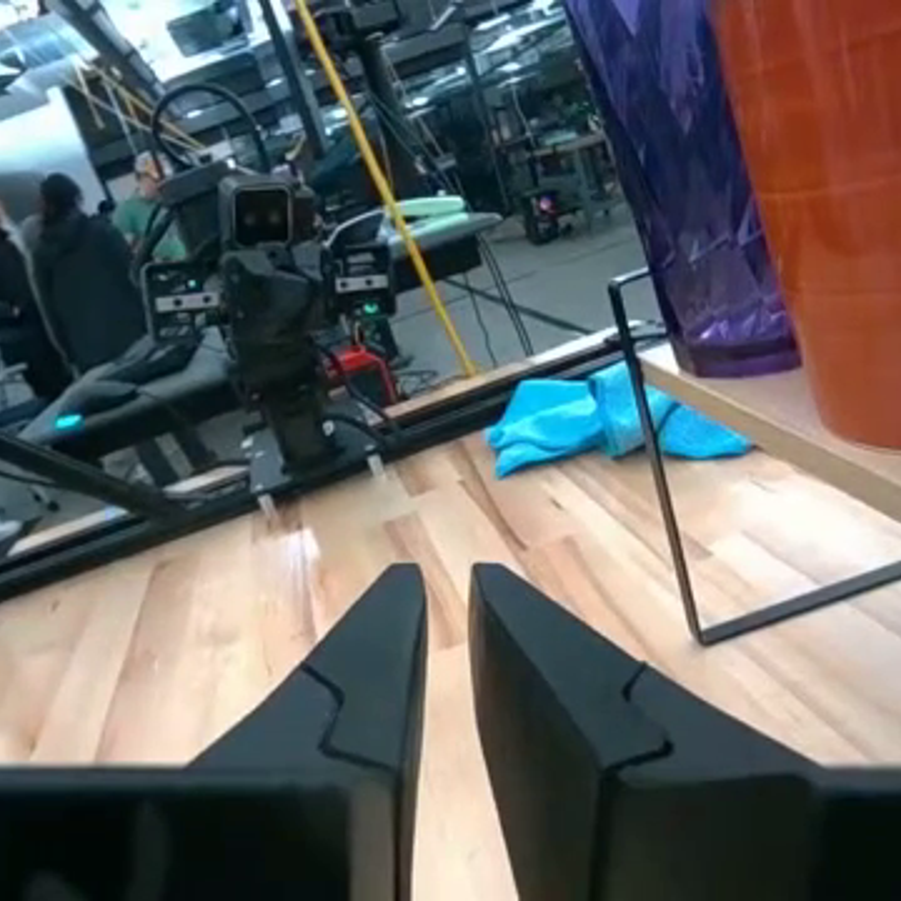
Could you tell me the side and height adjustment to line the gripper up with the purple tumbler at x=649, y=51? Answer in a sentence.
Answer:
Centering the claw on the purple tumbler at x=649, y=51 means moving it 7.4 centimeters to the right and 8.5 centimeters up.
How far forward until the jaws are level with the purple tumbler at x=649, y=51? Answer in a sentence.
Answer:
The remaining forward travel before the fingers are even with the purple tumbler at x=649, y=51 is 18.9 centimeters.
